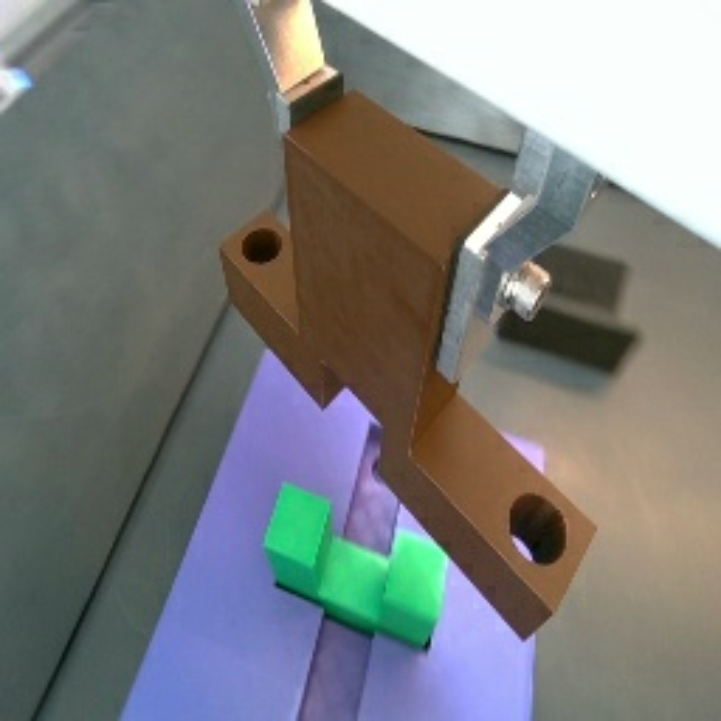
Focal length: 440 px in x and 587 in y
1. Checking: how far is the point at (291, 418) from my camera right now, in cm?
The point at (291, 418) lies at roughly 34.2 cm from the camera.
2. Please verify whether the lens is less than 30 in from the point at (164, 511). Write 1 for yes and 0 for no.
1
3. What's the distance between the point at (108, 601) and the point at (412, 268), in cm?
The real-world distance between the point at (108, 601) and the point at (412, 268) is approximately 32.9 cm.
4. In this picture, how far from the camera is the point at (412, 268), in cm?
Seen from the camera, the point at (412, 268) lies at a depth of 12.2 cm.
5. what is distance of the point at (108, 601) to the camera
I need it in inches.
The point at (108, 601) lies at roughly 13.0 in from the camera.
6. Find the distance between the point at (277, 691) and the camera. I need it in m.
Measured from the camera, the point at (277, 691) is 0.260 m away.
